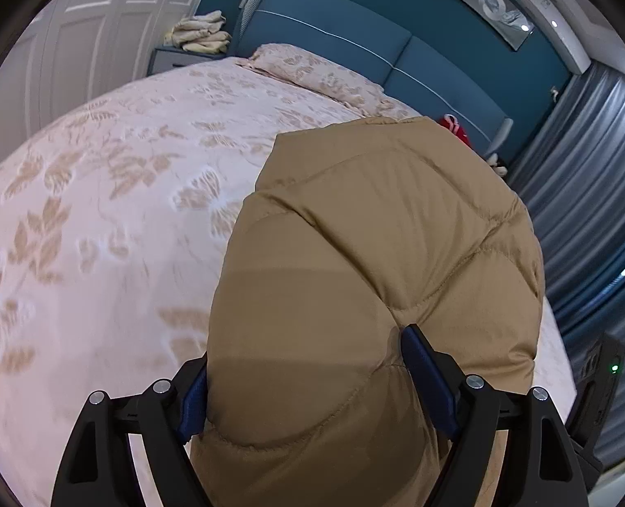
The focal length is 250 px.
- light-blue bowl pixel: Not in frame.
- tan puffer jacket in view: True.
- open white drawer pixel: Open white drawer not found.
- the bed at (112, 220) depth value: 0.208 m.
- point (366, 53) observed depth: 1.086 m.
